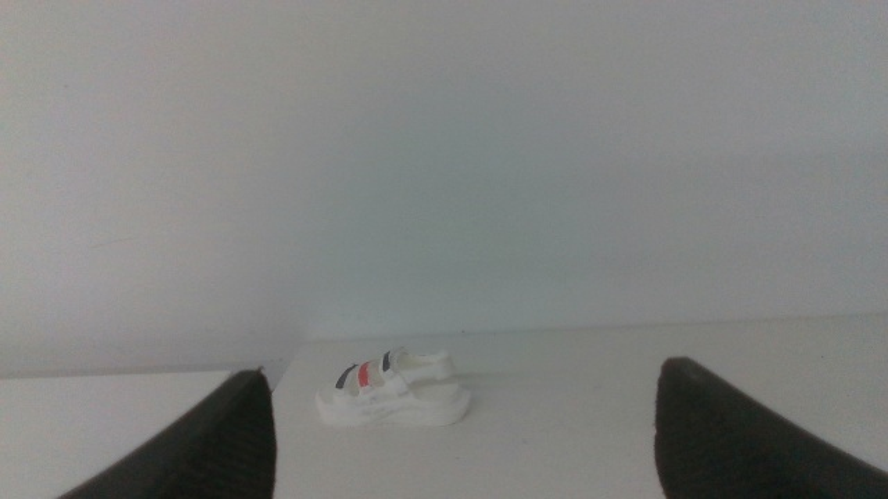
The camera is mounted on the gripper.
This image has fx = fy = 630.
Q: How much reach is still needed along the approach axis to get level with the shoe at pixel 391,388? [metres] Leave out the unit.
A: 0.324
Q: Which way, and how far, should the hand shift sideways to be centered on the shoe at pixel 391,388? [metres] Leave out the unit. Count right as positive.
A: -0.046
